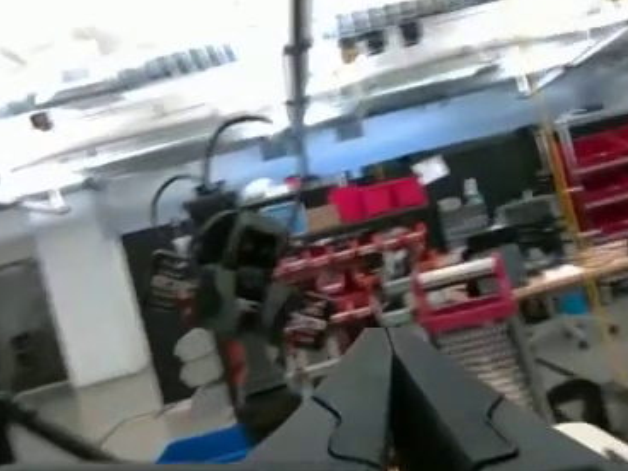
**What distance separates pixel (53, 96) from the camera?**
~170.0 inches.

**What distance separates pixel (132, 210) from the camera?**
~209.9 inches.

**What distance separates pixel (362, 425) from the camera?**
~2.5 inches.

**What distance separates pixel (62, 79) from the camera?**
~165.8 inches.

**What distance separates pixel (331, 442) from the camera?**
~2.4 inches.

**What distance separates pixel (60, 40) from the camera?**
~152.1 inches.

